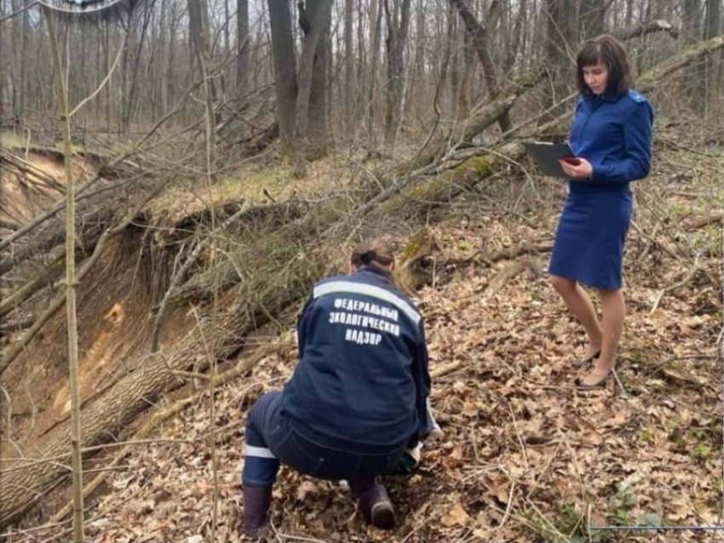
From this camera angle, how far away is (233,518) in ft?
12.3

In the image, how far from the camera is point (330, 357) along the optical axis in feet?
10.1

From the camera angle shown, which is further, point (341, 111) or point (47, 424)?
point (341, 111)

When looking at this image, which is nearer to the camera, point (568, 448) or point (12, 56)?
point (568, 448)

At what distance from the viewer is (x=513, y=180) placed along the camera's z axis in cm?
809

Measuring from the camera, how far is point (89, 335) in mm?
9812

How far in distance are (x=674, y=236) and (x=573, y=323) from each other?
1.75 metres

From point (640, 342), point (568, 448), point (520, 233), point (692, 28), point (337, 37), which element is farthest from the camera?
point (337, 37)

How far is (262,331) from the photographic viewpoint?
22.3 feet

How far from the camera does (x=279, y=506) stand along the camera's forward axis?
3.67m

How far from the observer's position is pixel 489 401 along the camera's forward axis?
4133mm

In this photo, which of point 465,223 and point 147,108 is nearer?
point 465,223

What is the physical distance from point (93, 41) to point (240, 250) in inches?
95.5

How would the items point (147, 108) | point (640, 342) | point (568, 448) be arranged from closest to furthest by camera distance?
point (568, 448) → point (640, 342) → point (147, 108)

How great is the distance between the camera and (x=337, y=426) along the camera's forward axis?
305 cm

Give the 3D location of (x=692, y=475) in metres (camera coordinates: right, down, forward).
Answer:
(1.57, 0.97, 3.24)

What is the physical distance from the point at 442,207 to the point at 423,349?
16.1 ft

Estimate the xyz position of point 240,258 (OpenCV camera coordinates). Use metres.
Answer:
(-1.22, -0.13, 6.92)

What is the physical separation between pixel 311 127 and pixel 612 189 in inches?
357

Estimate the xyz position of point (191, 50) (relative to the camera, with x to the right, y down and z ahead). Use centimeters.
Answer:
(-506, -654, 2030)

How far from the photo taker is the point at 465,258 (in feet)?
22.2

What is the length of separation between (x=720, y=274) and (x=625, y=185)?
2.13 metres

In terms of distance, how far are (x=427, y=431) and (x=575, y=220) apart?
1.39m
